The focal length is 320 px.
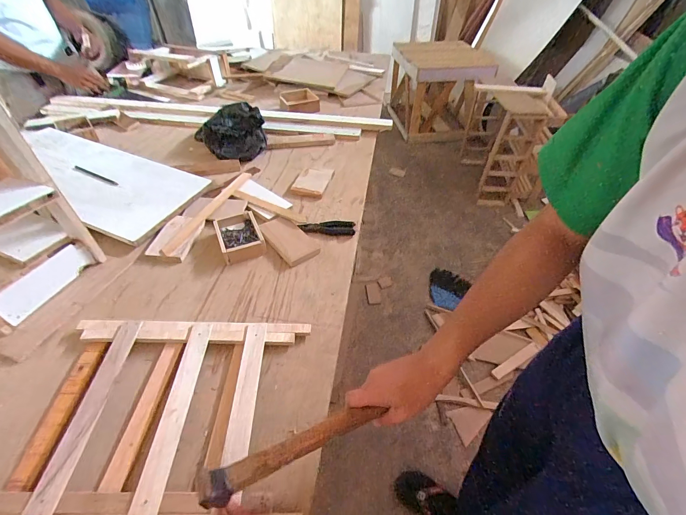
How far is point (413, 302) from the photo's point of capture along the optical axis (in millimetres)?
1605

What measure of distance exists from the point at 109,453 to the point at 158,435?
8.0cm

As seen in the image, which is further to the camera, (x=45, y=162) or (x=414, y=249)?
(x=414, y=249)

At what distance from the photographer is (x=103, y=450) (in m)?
0.479

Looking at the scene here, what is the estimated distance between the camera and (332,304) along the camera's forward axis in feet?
2.215

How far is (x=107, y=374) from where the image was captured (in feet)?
1.772

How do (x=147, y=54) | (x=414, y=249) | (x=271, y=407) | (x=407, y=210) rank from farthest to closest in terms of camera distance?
(x=407, y=210) > (x=414, y=249) > (x=147, y=54) > (x=271, y=407)

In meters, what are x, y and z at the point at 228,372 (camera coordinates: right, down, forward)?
(-0.200, 0.202, 0.568)

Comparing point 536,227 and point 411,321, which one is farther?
point 411,321

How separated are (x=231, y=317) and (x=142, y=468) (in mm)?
282

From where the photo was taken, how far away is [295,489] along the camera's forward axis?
1.442ft

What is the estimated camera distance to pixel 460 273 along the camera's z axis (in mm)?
1721

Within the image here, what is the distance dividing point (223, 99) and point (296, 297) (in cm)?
122.1

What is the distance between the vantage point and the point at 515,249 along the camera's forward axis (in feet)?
1.362

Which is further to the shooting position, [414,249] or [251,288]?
[414,249]

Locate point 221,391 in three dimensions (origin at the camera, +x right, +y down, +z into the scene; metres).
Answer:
(-0.206, 0.227, 0.550)

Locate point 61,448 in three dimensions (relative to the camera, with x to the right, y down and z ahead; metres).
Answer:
(-0.405, 0.274, 0.467)

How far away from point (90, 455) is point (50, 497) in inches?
2.16

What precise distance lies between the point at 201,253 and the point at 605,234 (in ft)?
2.394

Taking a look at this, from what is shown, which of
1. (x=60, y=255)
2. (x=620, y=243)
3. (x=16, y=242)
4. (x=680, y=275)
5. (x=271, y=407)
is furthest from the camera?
(x=16, y=242)

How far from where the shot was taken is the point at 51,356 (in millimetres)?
586

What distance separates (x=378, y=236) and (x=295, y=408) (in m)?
1.533

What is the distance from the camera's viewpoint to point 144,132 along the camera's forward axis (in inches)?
49.92
